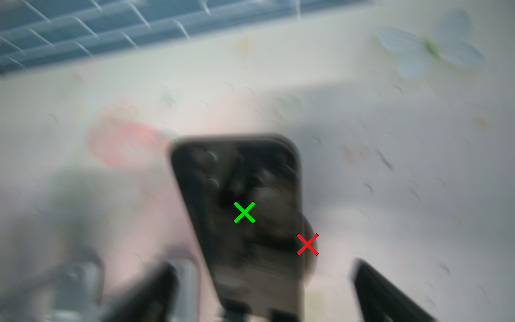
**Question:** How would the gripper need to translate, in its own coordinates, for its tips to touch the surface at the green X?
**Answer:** 0.8 cm left; 2.0 cm up; 1.9 cm forward

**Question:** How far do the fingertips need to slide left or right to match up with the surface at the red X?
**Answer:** 4.9 cm right

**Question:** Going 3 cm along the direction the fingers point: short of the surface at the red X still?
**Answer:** Yes

